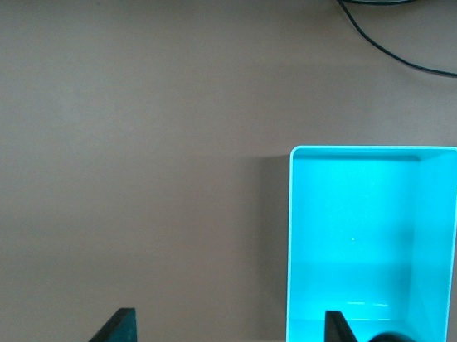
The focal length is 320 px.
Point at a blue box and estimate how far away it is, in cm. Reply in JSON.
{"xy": [374, 209], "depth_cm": 55.4}
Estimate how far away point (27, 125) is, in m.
0.544
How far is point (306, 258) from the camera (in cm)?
56.6
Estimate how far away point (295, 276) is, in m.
0.570
